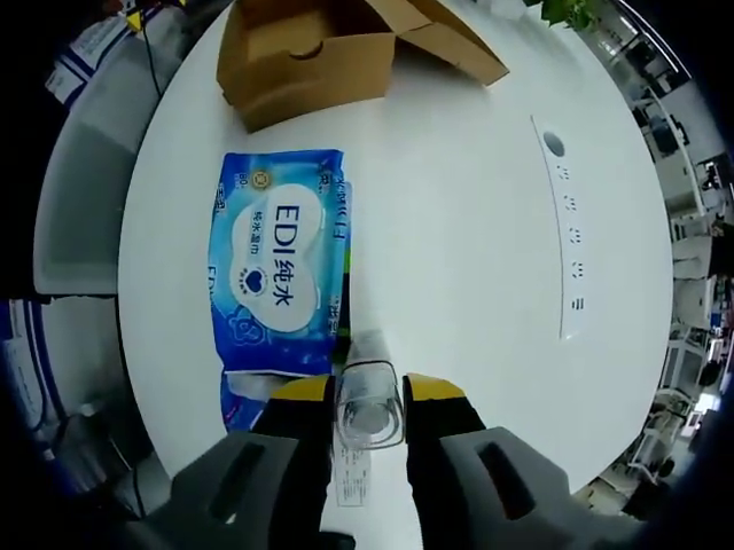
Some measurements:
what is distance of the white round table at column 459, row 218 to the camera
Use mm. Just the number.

211

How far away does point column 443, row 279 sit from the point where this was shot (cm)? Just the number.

20.8

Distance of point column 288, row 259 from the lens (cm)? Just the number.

17.0

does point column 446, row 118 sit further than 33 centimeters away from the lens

no

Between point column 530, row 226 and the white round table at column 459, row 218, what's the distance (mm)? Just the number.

88

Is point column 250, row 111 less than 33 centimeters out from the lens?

yes

